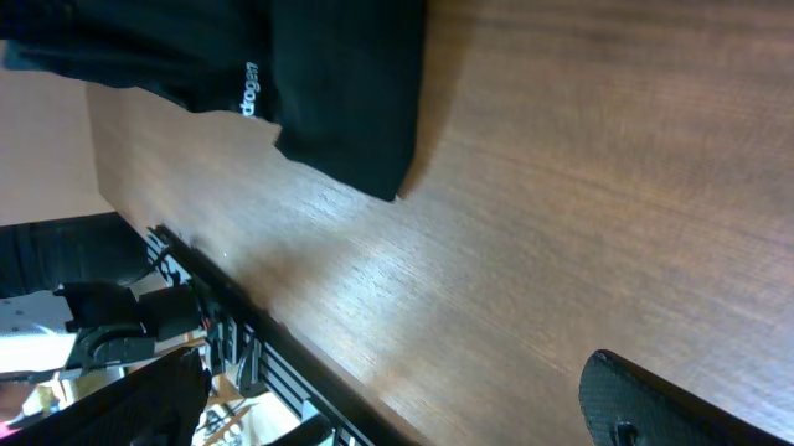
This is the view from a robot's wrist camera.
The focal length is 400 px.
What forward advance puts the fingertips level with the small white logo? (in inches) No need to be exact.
10 in
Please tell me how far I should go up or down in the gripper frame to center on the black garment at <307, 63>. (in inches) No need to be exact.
Up 2 in
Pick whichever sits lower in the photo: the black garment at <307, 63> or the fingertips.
The fingertips
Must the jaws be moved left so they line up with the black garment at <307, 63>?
Yep
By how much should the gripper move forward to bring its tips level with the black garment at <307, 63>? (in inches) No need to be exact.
9 in
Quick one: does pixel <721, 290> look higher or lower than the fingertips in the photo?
Higher
